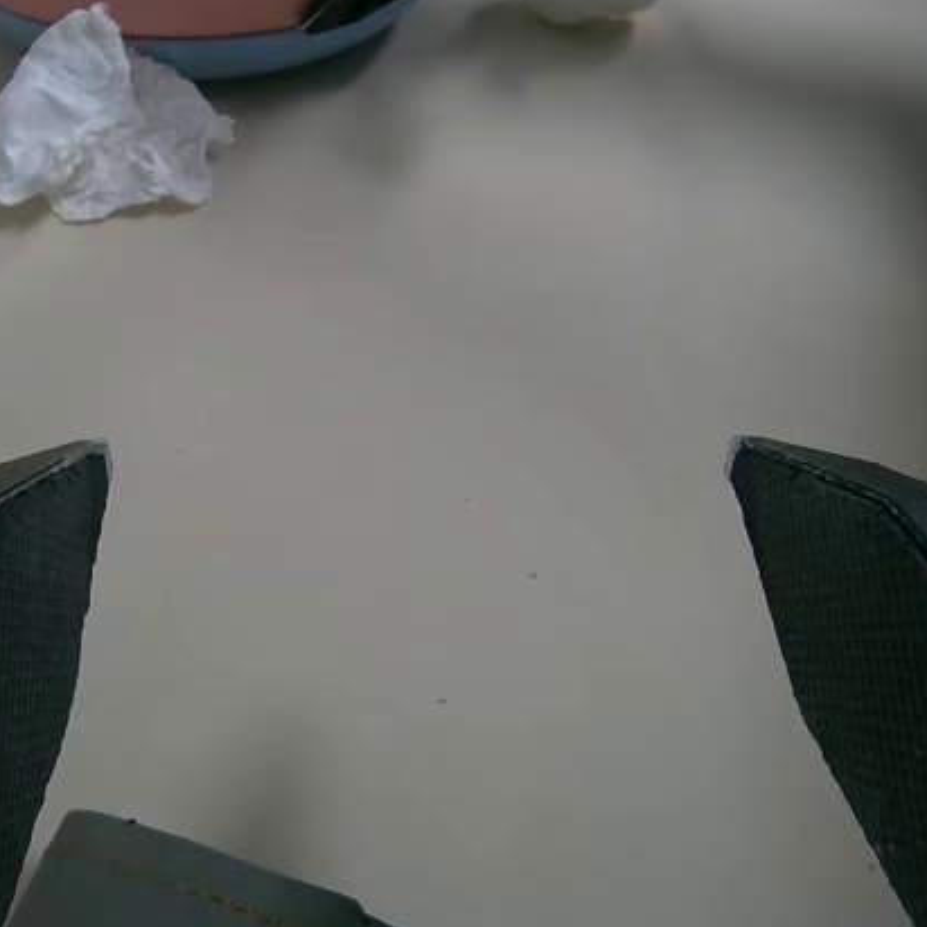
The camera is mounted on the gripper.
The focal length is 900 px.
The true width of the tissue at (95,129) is 5.5 centimeters.
